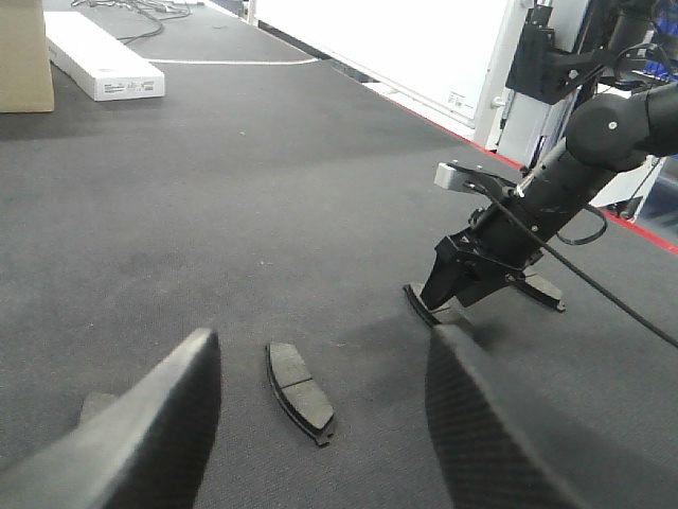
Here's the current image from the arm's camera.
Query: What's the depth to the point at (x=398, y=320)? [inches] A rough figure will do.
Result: 22
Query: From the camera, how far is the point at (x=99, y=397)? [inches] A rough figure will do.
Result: 16
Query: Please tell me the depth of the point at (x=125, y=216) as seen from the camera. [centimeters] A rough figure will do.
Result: 66
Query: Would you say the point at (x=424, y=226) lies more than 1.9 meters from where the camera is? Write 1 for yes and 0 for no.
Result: 0
